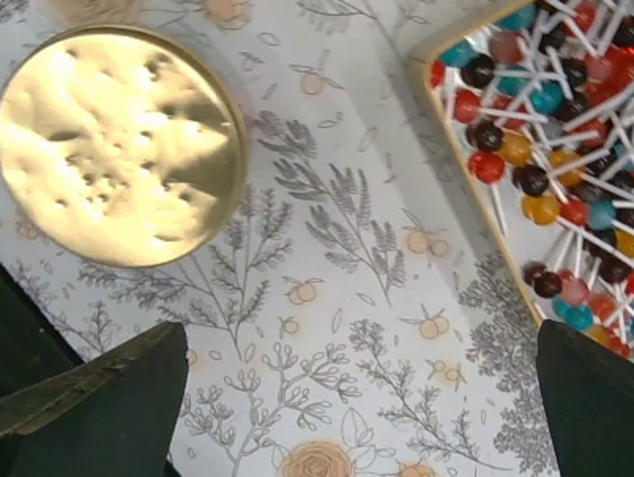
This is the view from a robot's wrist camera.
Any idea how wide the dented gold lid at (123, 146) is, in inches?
3.2 inches.
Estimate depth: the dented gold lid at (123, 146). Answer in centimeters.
20.9 centimeters.
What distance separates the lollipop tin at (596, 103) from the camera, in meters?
0.271 meters.
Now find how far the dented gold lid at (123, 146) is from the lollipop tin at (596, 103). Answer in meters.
0.196 meters.
